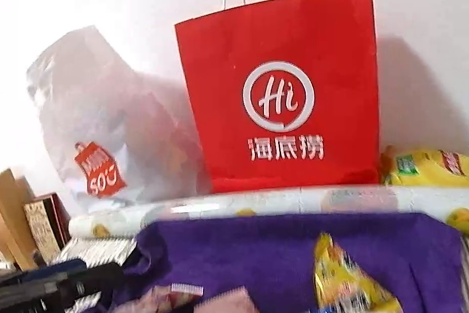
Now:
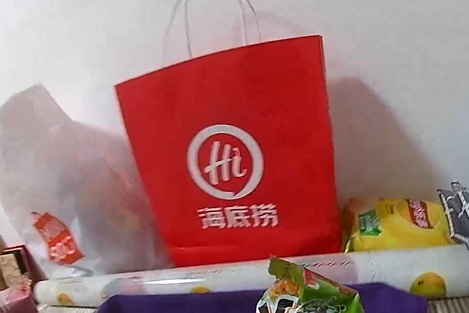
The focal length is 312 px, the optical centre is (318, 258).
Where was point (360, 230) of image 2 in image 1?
[398, 170]
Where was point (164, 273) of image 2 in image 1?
[209, 200]
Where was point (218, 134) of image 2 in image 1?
[274, 70]
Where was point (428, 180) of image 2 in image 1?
[460, 136]
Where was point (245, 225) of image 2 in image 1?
[293, 156]
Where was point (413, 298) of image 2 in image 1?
[449, 229]
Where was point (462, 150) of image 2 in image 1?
out of view
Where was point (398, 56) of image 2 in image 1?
[436, 20]
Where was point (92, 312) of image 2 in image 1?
[129, 241]
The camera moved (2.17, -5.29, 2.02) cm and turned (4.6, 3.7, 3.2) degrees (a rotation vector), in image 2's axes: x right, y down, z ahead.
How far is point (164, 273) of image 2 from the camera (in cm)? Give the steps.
Match in image 1: (209, 200)
Lens distortion: too large to triangulate
Estimated depth ≈ 33.4 cm
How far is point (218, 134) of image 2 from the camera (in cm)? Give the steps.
Match in image 1: (274, 70)
Lens distortion: too large to triangulate
Estimated depth ≈ 28.3 cm
